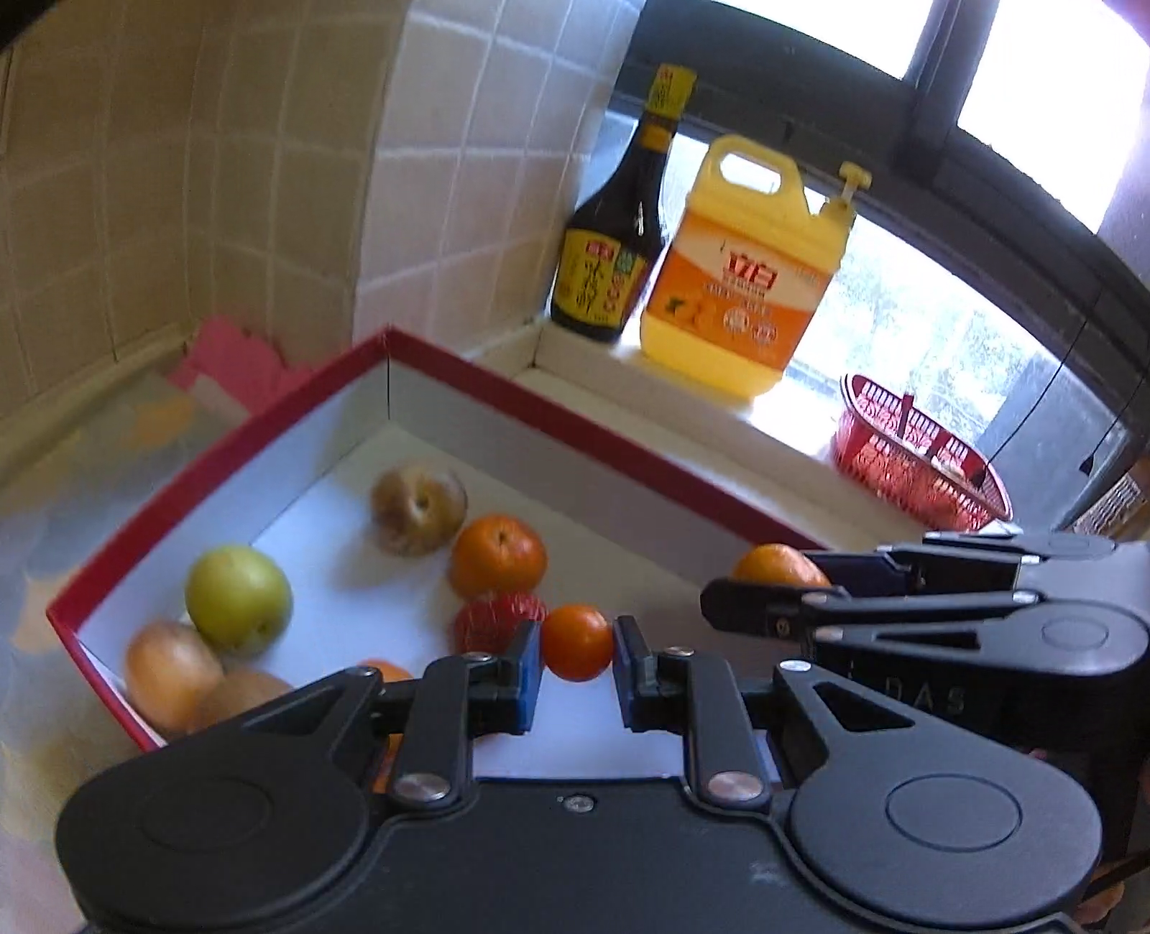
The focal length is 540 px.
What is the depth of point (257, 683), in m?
0.151
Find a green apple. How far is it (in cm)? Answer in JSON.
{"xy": [237, 595], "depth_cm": 17.2}
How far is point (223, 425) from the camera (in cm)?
27.3
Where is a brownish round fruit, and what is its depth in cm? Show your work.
Pixel: (417, 501)
Endpoints: (373, 519), (466, 497)
Size in the image = √((466 - 373)² + (519 - 497)²) = 96 px
Actual size ≈ 4.4 cm
Depth = focal length · actual size / size in the image = 540 · 4.4 / 96 = 24.8 cm
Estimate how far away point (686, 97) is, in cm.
34.8
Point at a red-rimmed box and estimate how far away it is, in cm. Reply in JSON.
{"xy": [637, 533], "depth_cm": 27.4}
